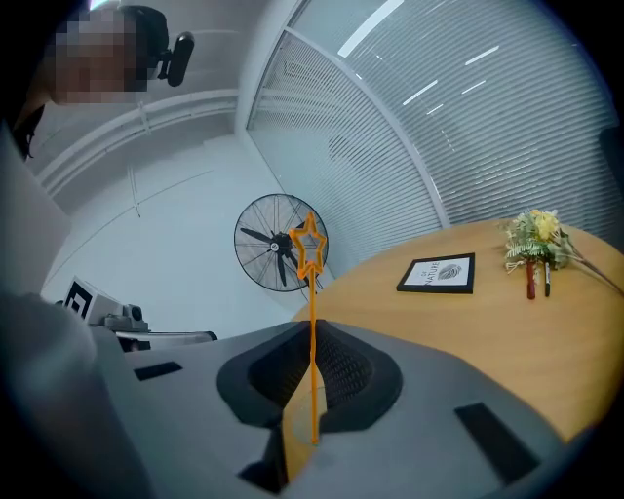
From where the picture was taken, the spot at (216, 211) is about 127.4 centimetres away.
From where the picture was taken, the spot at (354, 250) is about 114.3 centimetres away.
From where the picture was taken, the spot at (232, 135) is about 144.8 centimetres away.
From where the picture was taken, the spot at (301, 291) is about 149.3 centimetres away.
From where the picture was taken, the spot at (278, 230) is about 113.3 centimetres away.
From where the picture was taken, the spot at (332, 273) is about 152.3 centimetres away.
